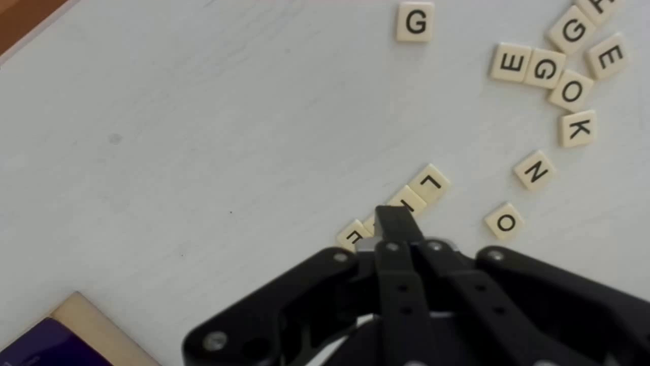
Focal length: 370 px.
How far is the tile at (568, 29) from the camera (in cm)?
21.1
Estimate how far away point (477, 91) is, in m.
0.21
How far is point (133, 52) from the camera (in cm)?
20.2
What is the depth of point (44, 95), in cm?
20.9
